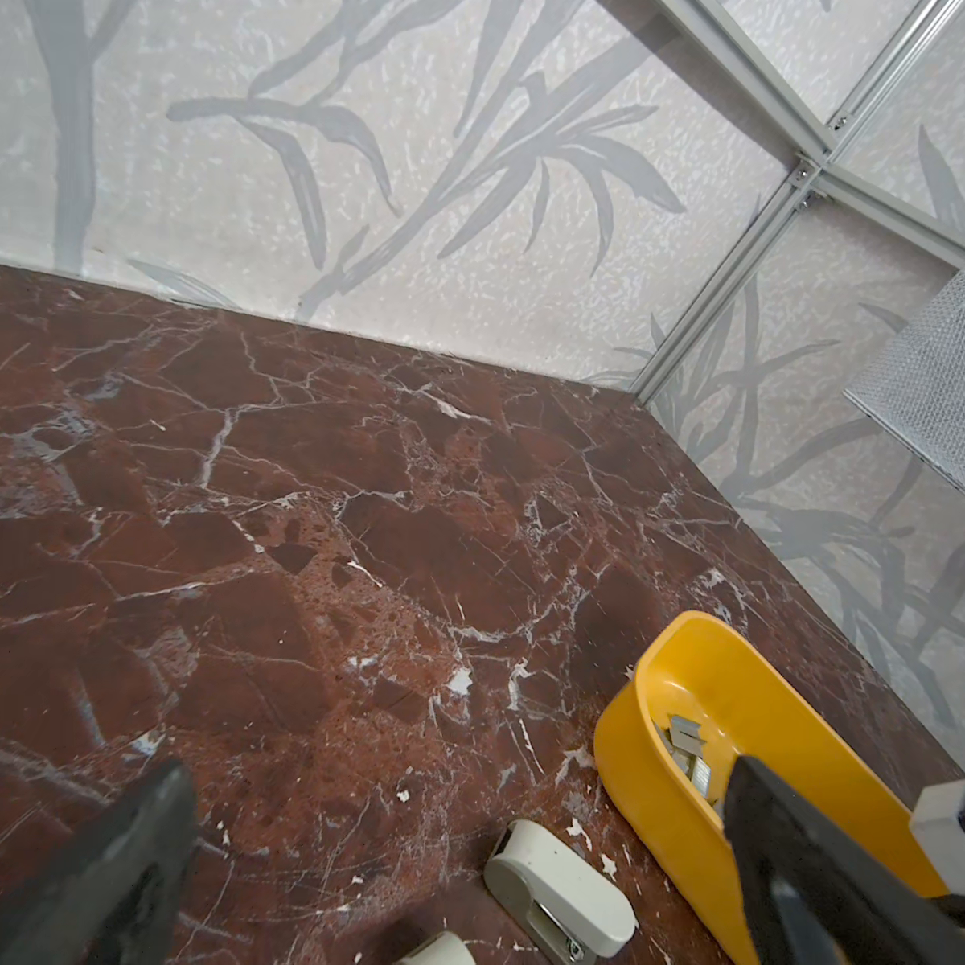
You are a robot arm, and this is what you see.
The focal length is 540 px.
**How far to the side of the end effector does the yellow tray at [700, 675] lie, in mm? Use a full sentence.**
Centering the tool tip on the yellow tray at [700, 675] calls for a sideways translation of 195 mm to the right.

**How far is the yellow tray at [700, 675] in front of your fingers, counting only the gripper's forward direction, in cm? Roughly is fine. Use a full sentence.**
Projected onto the approach axis, the distance from the fingertips to the yellow tray at [700, 675] comes to 26 cm.

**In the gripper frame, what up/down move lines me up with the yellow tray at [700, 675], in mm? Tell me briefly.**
Go 234 mm down.

